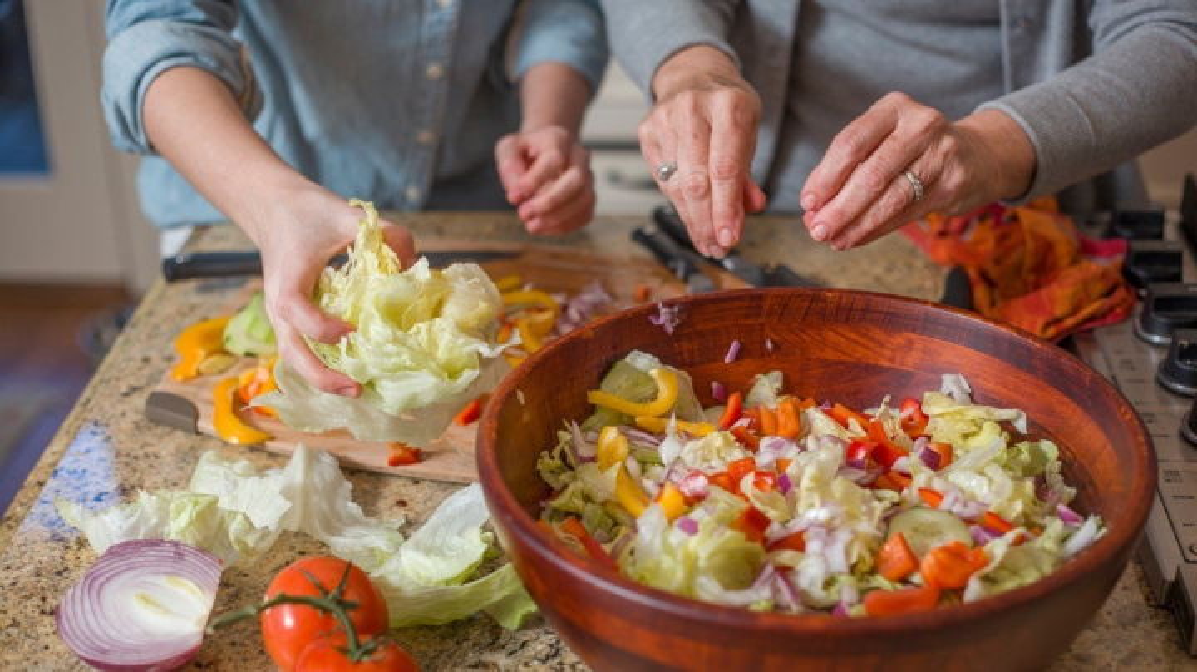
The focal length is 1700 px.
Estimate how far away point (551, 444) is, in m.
0.944
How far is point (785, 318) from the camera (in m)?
0.997
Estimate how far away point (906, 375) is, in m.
0.985
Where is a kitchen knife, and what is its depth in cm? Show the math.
Pixel: (253, 263)
Endpoints: (163, 266), (519, 253)
Span in pixels = √((519 − 163)² + (266 − 253)²) = 356 px
Real span ≈ 26.6 cm
Distance from the camera = focal length × real span / span in pixels = 1700 × 26.6 / 356 = 127.0 cm
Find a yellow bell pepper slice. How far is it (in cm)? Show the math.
Pixel: (644, 408)
Endpoints: (589, 401), (675, 391)
Span in pixels = √((675 − 589)² + (401 − 391)²) = 87 px
Real span ≈ 4.9 cm
Distance from the camera = focal length × real span / span in pixels = 1700 × 4.9 / 87 = 95.7 cm
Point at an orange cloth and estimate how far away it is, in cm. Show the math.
Pixel: (1031, 266)
Endpoints: (911, 223), (1132, 306)
Span in pixels = √((1132 − 911)² + (306 − 223)²) = 236 px
Real span ≈ 17.0 cm
Distance from the camera = focal length × real span / span in pixels = 1700 × 17.0 / 236 = 122.5 cm
